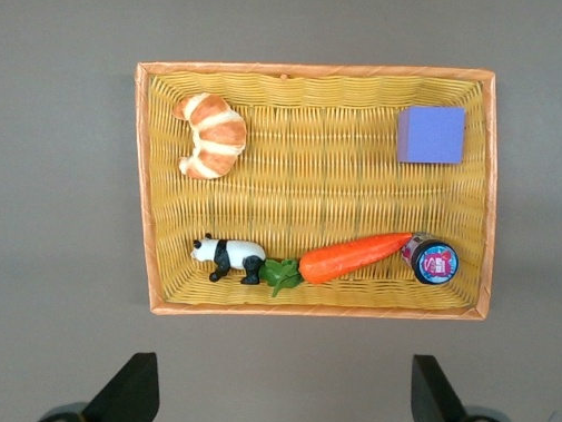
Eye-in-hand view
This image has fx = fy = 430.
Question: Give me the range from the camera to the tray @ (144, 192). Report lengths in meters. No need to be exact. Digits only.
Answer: 0.49

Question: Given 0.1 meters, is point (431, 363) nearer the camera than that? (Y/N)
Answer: N.

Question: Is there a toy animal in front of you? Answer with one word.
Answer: Yes

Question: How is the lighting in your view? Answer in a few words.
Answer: Even and fairly soft

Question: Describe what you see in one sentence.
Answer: A rectangular wicker basket on a grey surface holds a croissant, a purple-blue block, a toy panda, a carrot and a small dark jar with a colourful lid, with two dark gripper fingers at the bottom edge.

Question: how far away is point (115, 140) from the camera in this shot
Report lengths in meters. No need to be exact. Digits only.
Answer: 0.55

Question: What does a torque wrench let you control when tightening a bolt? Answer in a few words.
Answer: How much torque is applied

